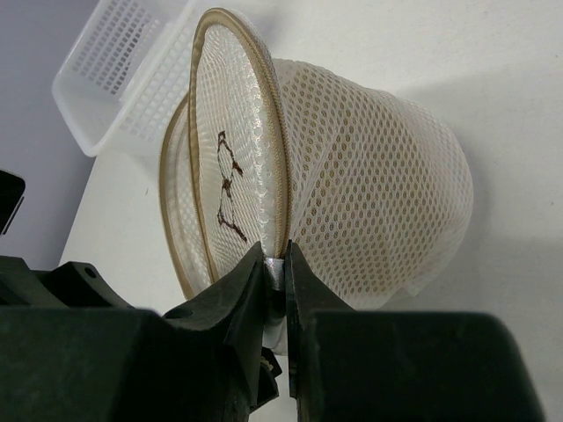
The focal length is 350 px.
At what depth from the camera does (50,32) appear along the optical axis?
63.6 centimetres

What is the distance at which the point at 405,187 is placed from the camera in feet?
0.570

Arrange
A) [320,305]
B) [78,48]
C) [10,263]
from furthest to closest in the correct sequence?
[78,48], [10,263], [320,305]

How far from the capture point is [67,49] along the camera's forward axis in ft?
2.154

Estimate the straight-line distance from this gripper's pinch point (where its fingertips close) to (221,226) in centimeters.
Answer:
5.1

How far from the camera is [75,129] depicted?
17.96 inches

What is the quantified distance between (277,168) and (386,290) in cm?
10.5

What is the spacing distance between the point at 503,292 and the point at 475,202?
0.062 metres

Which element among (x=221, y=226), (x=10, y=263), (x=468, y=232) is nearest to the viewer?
(x=10, y=263)

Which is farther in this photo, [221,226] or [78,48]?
[78,48]

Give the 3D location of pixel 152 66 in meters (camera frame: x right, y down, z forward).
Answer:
(-0.149, -0.156, 0.376)

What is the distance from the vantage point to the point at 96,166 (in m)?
0.640

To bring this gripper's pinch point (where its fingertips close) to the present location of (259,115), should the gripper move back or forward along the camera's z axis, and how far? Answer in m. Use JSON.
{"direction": "back", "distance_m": 0.034}

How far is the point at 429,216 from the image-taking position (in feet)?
0.604

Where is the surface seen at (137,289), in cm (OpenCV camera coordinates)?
(-19.2, 10.2, 43.8)

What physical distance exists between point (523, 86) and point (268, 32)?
1.051ft

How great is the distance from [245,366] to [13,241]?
677mm

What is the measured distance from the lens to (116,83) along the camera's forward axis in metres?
0.659

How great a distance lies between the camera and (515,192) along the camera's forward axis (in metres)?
0.226

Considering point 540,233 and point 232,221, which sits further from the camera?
point 540,233

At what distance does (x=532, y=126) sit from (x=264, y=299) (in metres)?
0.225

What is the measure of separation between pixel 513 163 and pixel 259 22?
381mm

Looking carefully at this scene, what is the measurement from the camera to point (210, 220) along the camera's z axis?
0.203 meters

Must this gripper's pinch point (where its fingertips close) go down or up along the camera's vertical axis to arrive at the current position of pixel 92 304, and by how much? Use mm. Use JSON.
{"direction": "down", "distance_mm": 29}

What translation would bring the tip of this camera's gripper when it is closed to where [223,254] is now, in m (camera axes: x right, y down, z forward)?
(-0.030, 0.006, 0.040)

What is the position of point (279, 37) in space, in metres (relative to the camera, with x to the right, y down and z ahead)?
(-0.012, -0.218, 0.436)
